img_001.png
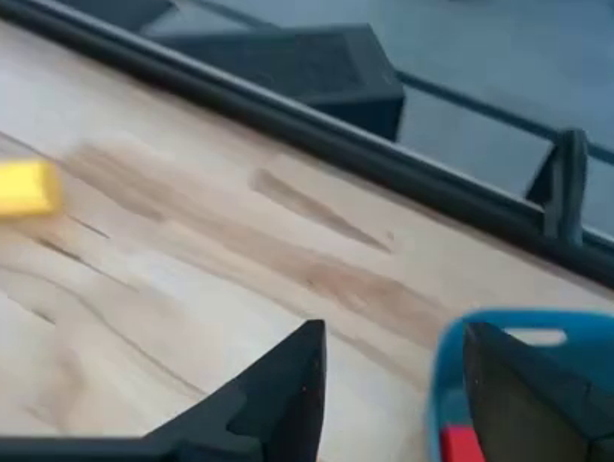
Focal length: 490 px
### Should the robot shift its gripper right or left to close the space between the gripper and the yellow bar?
left

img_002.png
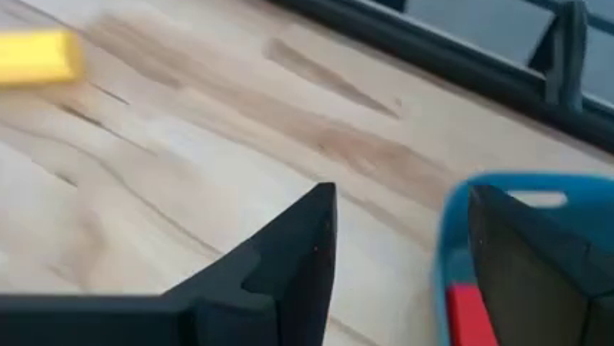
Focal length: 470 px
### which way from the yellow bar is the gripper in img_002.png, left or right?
right

